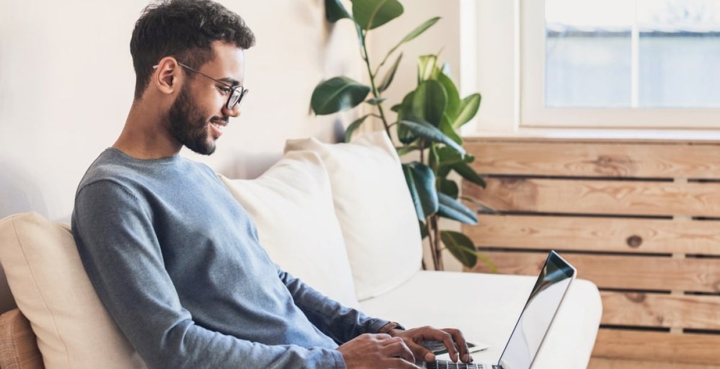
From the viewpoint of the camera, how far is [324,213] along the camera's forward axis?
6.56 ft

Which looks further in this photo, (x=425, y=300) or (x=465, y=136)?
(x=465, y=136)

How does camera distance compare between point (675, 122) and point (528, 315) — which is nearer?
point (528, 315)

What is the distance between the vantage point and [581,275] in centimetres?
309

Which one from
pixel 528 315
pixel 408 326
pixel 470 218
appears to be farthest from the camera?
pixel 470 218

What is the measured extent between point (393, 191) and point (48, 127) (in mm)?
1168

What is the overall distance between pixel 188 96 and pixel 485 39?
7.10 feet

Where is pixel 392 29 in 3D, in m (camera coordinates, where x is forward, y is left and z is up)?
(3.18, -0.11, 0.54)

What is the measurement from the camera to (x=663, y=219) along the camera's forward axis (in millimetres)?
2980

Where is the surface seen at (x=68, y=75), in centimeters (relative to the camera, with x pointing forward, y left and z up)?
(144, 46, 17)

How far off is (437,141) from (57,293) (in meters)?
1.53

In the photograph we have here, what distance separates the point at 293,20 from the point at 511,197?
3.46 feet

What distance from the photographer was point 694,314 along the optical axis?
9.78 feet

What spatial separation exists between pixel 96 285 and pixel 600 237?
217 cm

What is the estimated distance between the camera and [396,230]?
7.74 feet

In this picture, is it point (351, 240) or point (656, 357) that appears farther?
point (656, 357)

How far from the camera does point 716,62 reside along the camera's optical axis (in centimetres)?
326

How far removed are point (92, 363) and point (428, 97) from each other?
1688mm

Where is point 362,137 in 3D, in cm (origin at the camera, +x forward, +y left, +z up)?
(259, -1, 13)

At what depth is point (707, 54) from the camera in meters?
3.26

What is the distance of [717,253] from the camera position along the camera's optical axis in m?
2.95

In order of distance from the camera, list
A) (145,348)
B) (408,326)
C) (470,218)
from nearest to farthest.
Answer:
(145,348) → (408,326) → (470,218)

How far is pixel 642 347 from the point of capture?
9.98 feet
